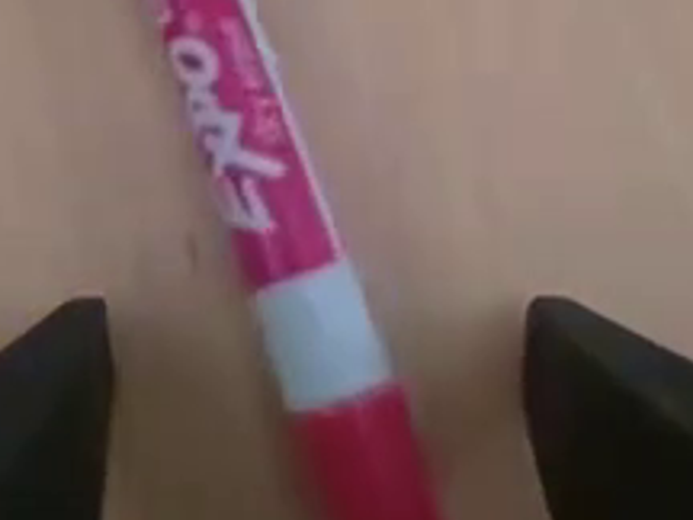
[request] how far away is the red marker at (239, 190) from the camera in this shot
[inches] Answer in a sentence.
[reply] The red marker at (239, 190) has a depth from the camera of 4.0 inches.
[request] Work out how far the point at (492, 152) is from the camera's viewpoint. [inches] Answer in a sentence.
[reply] In this image, the depth of the point at (492, 152) is roughly 4.5 inches.
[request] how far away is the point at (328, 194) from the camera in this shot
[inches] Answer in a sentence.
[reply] The point at (328, 194) sits 4.3 inches from the camera.
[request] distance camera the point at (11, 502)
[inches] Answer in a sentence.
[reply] The scene depth at the point at (11, 502) is 2.9 inches.
